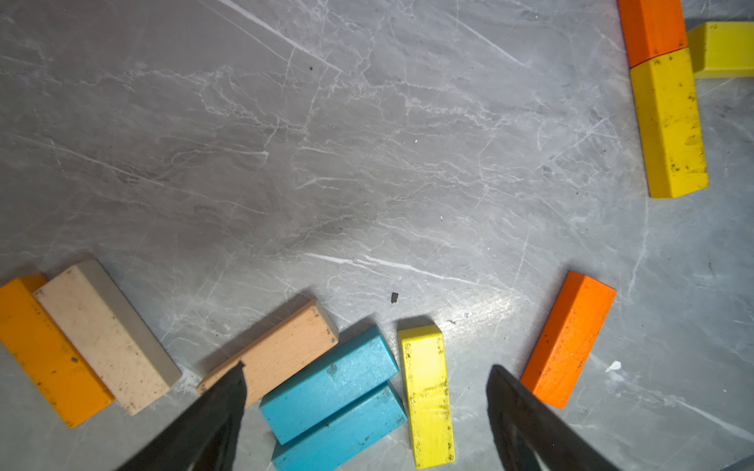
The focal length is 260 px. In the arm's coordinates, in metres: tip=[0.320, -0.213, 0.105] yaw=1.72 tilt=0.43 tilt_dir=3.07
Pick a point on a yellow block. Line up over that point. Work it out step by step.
Yellow block: at (422, 344)
Where the gripper would land: (356, 302)
Gap right in the picture ≈ 0.043 m
Gap up in the picture ≈ -0.024 m
Picture right, in the arm's axes = (cos(yaw), sin(yaw)) = (cos(1.72), sin(1.72)) = (-0.149, 0.989)
Picture up, in the arm's axes = (-sin(yaw), cos(yaw)) = (-0.989, -0.149)
Move = gap right × picture right + gap up × picture up = 0.043 × (-0.149, 0.989) + (-0.024) × (-0.989, -0.149) = (0.017, 0.046) m
Goal = tip + move = (0.320, -0.213) + (0.017, 0.046) = (0.337, -0.167) m
Distance to move = √(0.017² + 0.046²) = 0.049 m
Lined up to begin with (within 0.02 m)? 0.049 ≥ 0.02, so no
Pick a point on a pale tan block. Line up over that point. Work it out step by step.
Pale tan block: at (90, 309)
Where the gripper would land: (356, 302)
Gap right in the picture ≈ -0.157 m
Gap up in the picture ≈ 0.005 m (as if seen from straight overhead; perspective puts the point's pixel below the landing spot)
Picture right, in the arm's axes = (cos(yaw), sin(yaw)) = (cos(1.72), sin(1.72)) = (-0.149, 0.989)
Picture up, in the arm's axes = (-sin(yaw), cos(yaw)) = (-0.989, -0.149)
Move = gap right × picture right + gap up × picture up = -0.157 × (-0.149, 0.989) + 0.005 × (-0.989, -0.149) = (0.018, -0.156) m
Goal = tip + move = (0.320, -0.213) + (0.018, -0.156) = (0.338, -0.369) m
Distance to move = √(0.018² + (-0.156)²) = 0.157 m
Lined up to begin with (within 0.02 m)? 0.157 ≥ 0.02, so no
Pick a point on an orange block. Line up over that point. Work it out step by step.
Orange block: at (585, 300)
Where the gripper would land: (356, 302)
Gap right in the picture ≈ 0.160 m
Gap up in the picture ≈ 0.001 m
Picture right, in the arm's axes = (cos(yaw), sin(yaw)) = (cos(1.72), sin(1.72)) = (-0.149, 0.989)
Picture up, in the arm's axes = (-sin(yaw), cos(yaw)) = (-0.989, -0.149)
Move = gap right × picture right + gap up × picture up = 0.160 × (-0.149, 0.989) + 0.001 × (-0.989, -0.149) = (-0.025, 0.158) m
Goal = tip + move = (0.320, -0.213) + (-0.025, 0.158) = (0.295, -0.055) m
Distance to move = √((-0.025)² + 0.158²) = 0.160 m
Lined up to begin with (within 0.02 m)? 0.160 ≥ 0.02, so no
